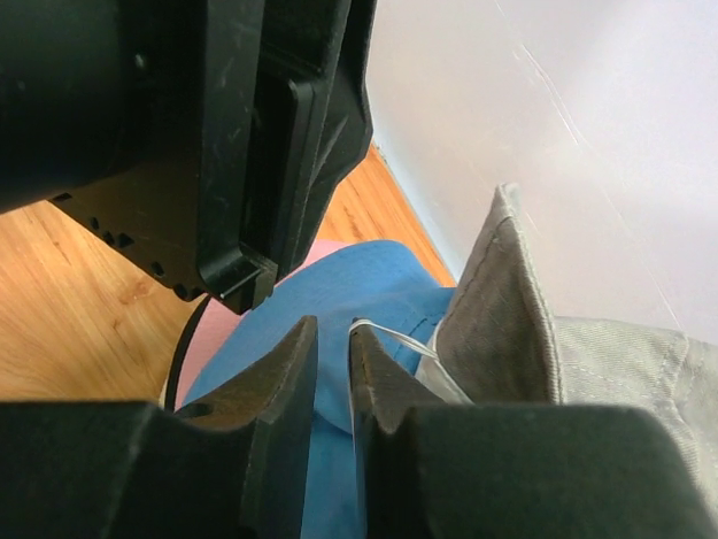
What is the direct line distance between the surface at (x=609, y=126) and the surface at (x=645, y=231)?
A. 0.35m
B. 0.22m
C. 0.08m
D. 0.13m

D

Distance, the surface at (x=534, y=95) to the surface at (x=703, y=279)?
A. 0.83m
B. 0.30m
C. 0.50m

B

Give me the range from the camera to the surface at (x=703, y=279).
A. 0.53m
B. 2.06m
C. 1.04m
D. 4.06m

A

